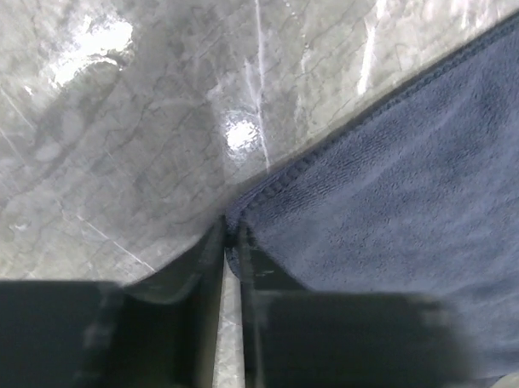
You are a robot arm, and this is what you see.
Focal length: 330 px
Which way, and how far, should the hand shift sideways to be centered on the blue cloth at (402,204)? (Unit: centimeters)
Close to 8.5 cm right.
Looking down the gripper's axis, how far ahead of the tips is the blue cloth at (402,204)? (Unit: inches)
Roughly 0.7 in ahead of the tips.
